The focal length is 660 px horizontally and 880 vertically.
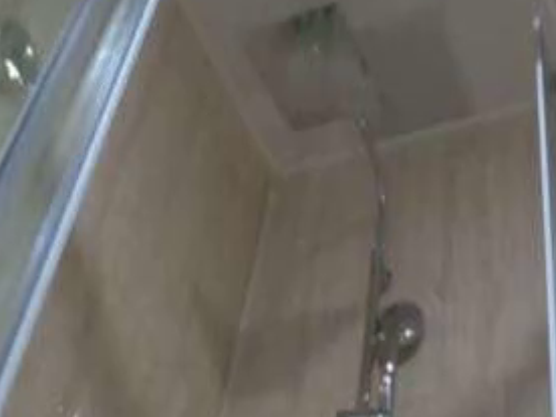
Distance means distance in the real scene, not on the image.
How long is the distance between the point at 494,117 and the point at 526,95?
0.110m

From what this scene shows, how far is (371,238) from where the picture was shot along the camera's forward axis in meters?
1.568

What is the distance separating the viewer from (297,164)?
6.022 ft

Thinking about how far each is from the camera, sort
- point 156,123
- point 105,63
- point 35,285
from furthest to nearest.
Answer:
point 156,123 → point 105,63 → point 35,285

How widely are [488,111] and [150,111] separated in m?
0.789

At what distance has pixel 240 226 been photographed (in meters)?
1.696

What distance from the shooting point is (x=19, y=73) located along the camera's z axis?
1.128 metres

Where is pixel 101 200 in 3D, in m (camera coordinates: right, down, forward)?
(-0.318, -0.010, 1.289)

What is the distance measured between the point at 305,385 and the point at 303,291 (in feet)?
0.687

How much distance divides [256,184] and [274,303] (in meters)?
0.283

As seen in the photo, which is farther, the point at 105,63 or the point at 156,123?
the point at 156,123

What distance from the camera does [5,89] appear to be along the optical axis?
1119mm

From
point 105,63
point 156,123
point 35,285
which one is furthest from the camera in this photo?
point 156,123

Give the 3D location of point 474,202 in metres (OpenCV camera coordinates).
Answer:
(0.458, -0.011, 1.474)

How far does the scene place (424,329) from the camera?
135.9 centimetres

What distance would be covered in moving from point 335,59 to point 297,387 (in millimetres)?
545

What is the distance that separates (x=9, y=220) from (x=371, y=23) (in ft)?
3.445

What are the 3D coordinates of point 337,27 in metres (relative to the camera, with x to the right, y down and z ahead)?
(0.112, -0.247, 1.198)

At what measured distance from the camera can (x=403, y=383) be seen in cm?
130.8

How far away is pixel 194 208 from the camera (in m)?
1.545

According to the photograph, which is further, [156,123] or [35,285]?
[156,123]

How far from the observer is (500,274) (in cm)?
133.5
